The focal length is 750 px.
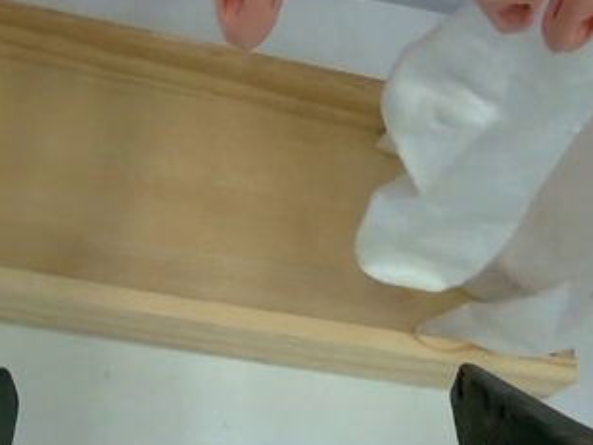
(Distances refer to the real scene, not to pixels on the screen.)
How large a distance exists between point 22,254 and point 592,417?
439 mm

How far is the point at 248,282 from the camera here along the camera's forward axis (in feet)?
1.791

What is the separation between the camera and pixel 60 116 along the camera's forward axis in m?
0.571

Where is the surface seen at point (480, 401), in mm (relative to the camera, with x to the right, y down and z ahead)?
(32, 32, 134)

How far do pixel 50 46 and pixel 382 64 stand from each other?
29.9 centimetres

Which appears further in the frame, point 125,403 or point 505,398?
point 125,403

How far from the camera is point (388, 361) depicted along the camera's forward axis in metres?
0.514

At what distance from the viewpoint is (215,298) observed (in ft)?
1.743

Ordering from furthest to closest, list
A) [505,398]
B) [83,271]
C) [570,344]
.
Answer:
[83,271] > [570,344] > [505,398]

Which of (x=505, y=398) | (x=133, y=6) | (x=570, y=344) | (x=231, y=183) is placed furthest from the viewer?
(x=133, y=6)

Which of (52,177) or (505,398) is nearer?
(505,398)

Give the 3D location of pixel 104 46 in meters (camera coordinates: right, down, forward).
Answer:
(-0.149, -0.135, 0.579)

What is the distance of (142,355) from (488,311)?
0.235 meters

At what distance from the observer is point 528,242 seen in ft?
1.746

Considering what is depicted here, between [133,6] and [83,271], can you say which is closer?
[83,271]

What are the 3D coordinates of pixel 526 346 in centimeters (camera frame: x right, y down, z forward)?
(14.8, 8.1, 49.5)

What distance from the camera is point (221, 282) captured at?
1.769 ft

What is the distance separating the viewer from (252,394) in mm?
507

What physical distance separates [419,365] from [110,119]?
29.8 centimetres

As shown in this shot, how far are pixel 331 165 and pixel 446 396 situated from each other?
0.204 meters

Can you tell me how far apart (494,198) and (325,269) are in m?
0.195

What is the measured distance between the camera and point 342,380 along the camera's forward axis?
0.533m

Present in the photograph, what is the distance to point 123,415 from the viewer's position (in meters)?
0.472
